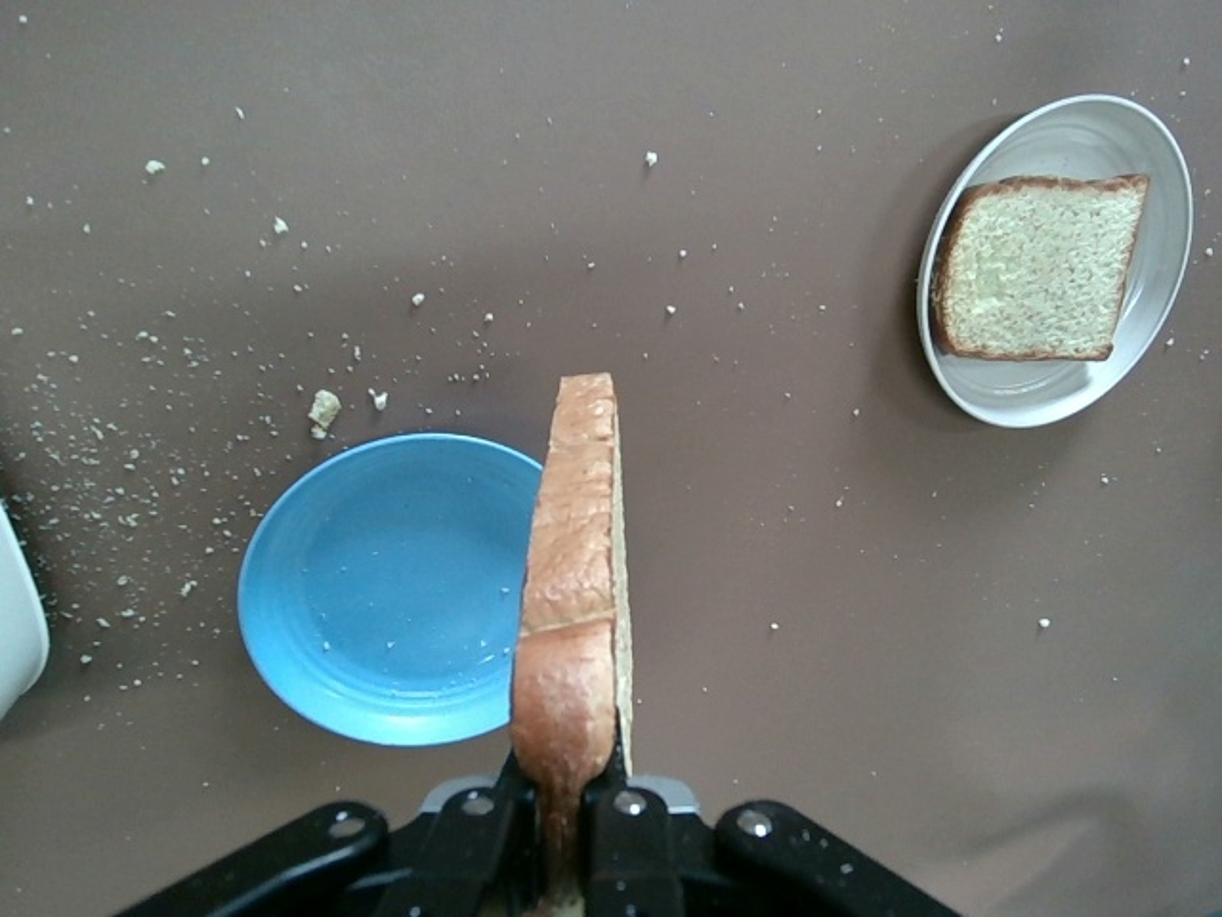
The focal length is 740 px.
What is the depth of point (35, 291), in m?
0.33
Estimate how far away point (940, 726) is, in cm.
60.5
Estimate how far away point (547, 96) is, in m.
0.36
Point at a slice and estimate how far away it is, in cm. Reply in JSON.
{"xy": [1037, 249], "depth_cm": 44.0}
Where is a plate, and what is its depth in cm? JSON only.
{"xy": [1083, 134], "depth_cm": 43.9}
